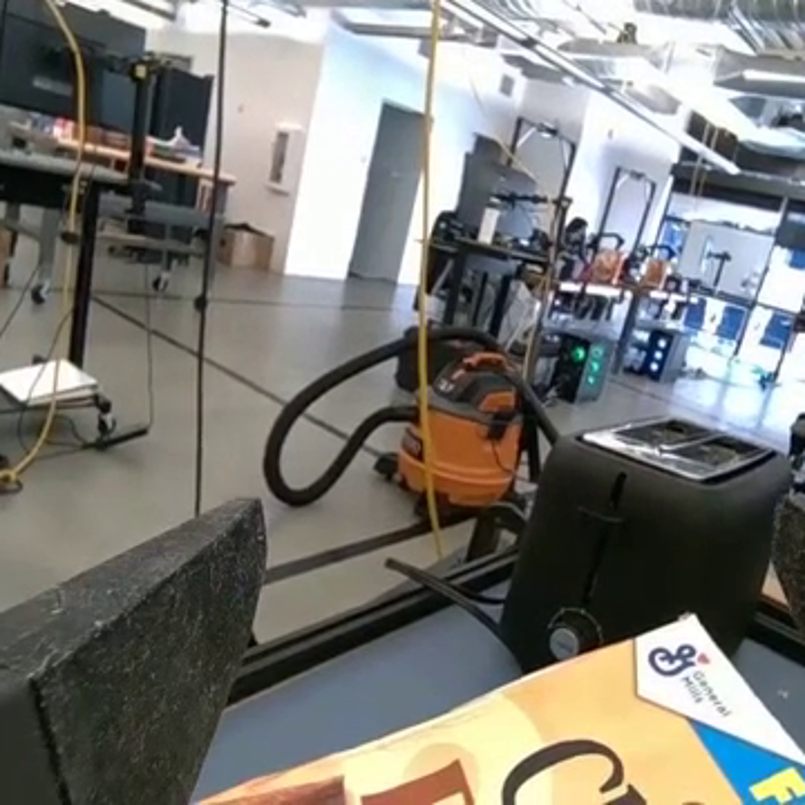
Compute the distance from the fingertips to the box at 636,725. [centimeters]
17.1
